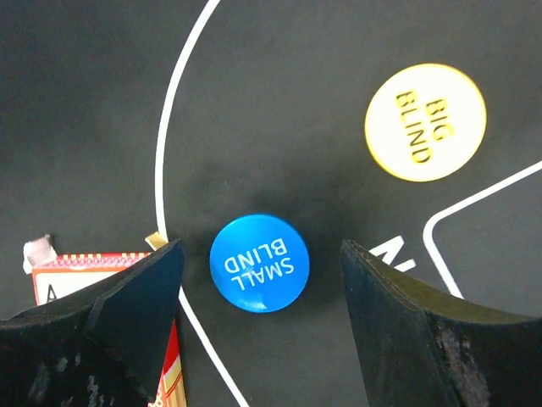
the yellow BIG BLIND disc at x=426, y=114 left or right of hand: Right.
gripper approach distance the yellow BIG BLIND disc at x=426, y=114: 1.7 inches.
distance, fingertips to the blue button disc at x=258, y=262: 0.5 inches.
